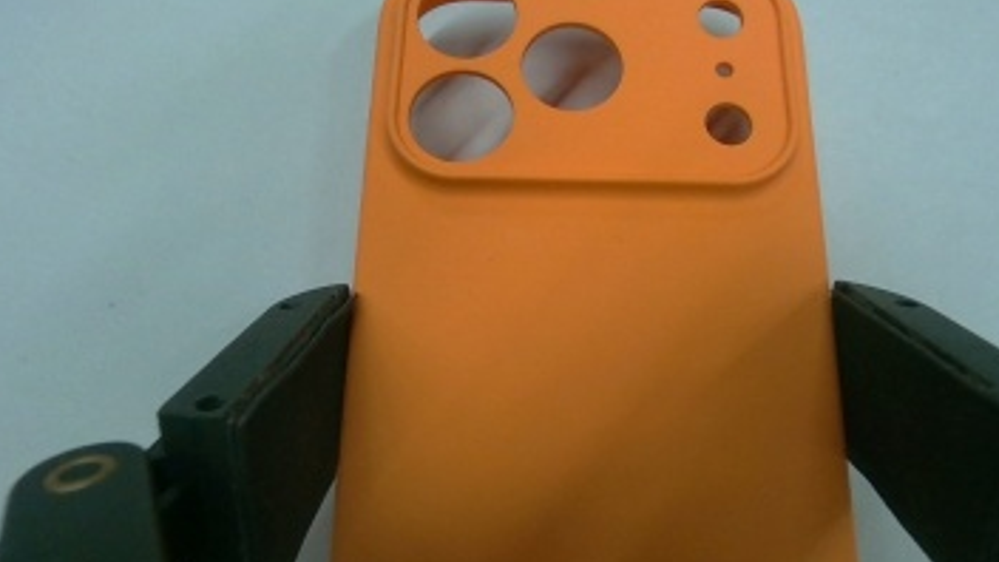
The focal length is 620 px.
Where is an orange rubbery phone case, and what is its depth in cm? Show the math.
Location: (594, 475)
Edge pixels: (359, 289), (827, 289)
Size in pixels = 827 − 359 = 468 px
Real size ≈ 6.5 cm
Depth = focal length × real size ÷ size in pixels = 620 × 6.5 ÷ 468 = 8.6 cm
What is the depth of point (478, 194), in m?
0.089
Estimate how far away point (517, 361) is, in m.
0.082
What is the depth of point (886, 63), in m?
0.119
